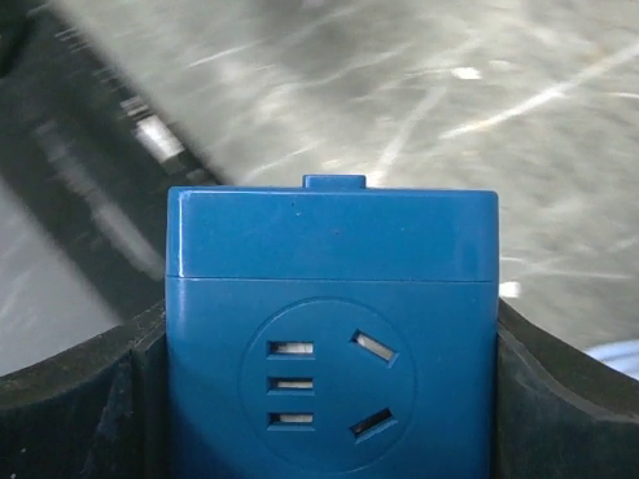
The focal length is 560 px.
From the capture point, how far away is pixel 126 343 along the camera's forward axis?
9.8cm

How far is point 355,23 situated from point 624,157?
144mm

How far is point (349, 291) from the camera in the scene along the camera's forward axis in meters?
0.098

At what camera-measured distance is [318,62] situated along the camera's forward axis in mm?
291

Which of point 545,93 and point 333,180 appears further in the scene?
point 545,93

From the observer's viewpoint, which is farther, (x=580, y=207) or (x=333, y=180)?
(x=580, y=207)

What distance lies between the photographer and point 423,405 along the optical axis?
0.323 feet

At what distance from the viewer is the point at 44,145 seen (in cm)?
37.7

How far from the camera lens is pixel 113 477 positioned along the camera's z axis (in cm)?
8.5

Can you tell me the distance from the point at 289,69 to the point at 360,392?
0.233m

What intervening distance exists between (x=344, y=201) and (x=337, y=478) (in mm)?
49

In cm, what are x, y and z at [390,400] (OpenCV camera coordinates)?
(1.3, 2.8, 9.9)

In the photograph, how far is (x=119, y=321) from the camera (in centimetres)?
37.6

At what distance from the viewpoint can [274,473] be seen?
102 millimetres

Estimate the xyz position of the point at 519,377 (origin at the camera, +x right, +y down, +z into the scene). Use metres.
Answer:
(0.031, 0.021, 0.086)

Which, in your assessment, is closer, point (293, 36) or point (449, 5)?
point (449, 5)

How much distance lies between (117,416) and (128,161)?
0.954ft
